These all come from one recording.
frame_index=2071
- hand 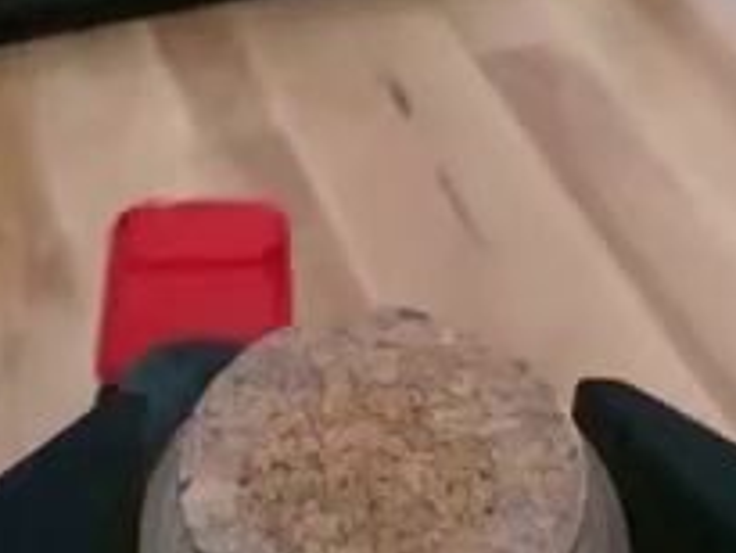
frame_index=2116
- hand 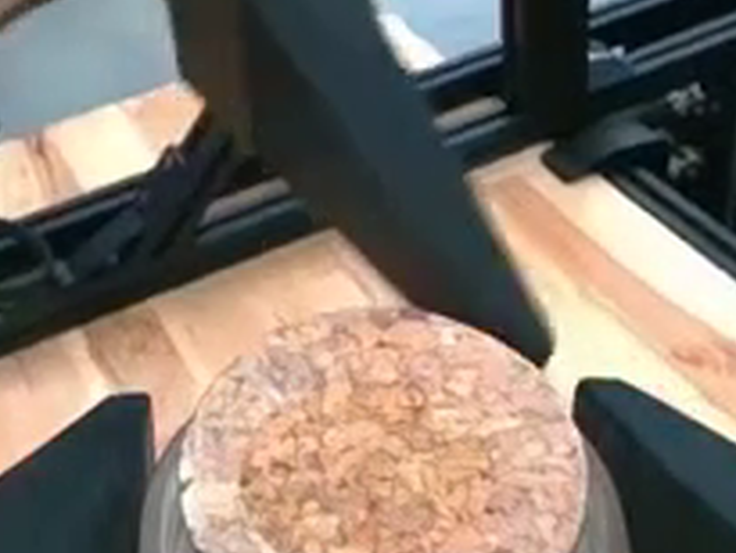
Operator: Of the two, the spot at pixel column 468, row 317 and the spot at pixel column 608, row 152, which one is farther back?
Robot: the spot at pixel column 608, row 152
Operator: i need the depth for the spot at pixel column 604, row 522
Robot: 93 mm
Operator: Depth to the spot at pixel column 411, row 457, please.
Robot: 86 mm
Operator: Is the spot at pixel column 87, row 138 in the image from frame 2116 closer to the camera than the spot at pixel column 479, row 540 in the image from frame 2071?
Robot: no
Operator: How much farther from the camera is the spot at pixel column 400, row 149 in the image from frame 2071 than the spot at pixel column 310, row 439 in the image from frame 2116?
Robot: 368 mm
